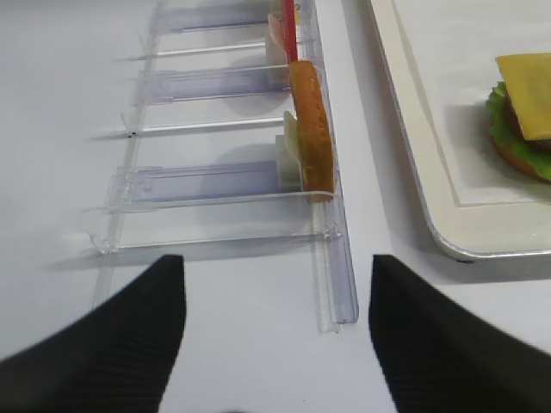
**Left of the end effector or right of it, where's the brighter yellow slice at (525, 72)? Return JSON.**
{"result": "right"}

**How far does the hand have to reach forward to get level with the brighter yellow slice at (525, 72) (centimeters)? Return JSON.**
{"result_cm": 22.2}

